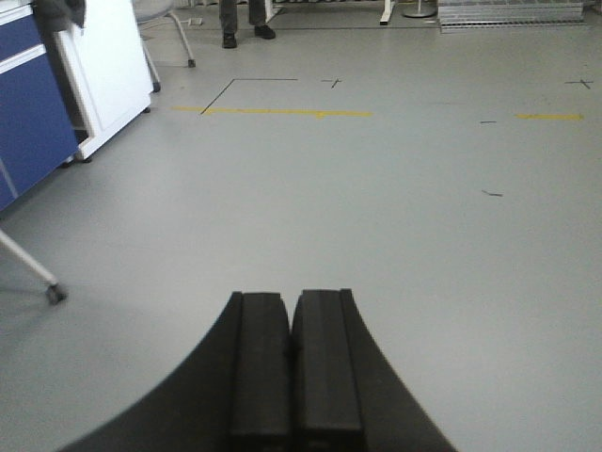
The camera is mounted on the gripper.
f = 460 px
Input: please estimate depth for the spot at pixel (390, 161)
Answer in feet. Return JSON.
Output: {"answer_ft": 6.4}
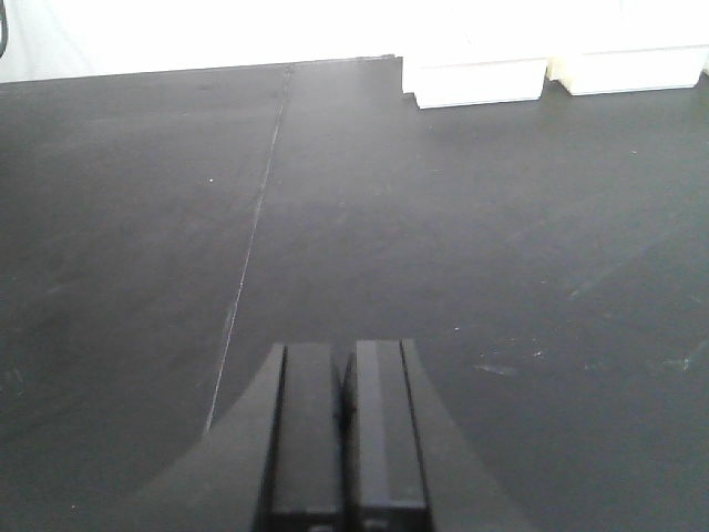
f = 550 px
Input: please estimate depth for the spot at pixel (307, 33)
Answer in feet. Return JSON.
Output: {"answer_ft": 2.5}
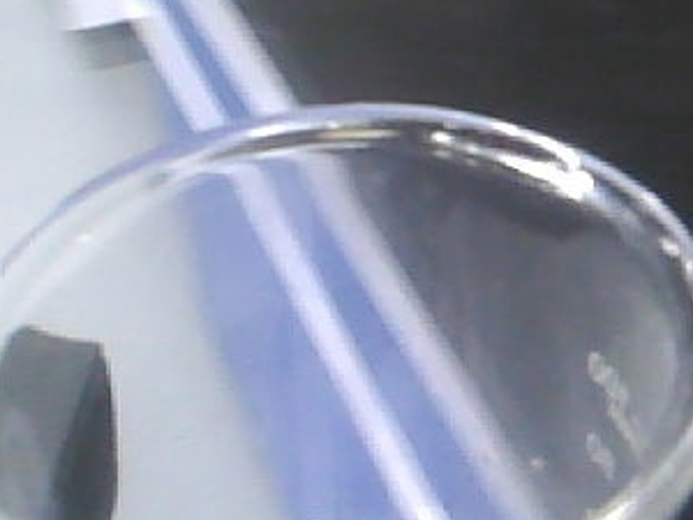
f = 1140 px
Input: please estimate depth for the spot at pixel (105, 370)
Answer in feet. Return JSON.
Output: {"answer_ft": 0.4}
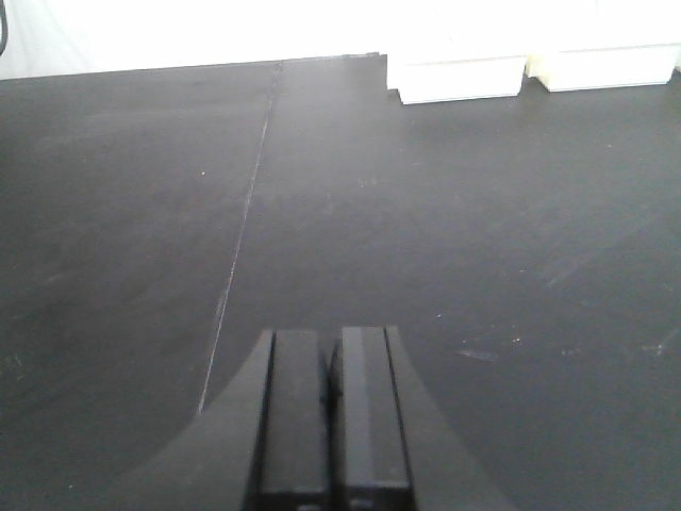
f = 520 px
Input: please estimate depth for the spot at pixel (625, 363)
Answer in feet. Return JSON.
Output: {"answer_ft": 0.9}
